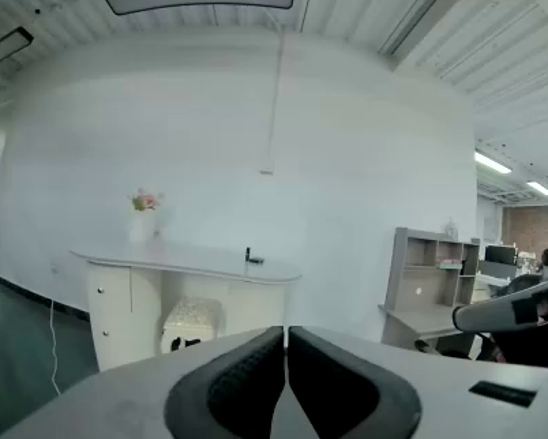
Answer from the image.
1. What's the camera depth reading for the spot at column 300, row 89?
1.36 meters
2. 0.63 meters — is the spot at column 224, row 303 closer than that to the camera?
Nope
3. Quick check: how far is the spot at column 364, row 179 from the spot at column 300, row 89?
0.80 meters
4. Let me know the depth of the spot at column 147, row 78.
1.29 meters
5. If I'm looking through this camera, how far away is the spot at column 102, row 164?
1.26 meters
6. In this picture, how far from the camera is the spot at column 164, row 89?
1.30 meters
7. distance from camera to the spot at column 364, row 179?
1.37 meters
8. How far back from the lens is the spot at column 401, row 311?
1.23 meters
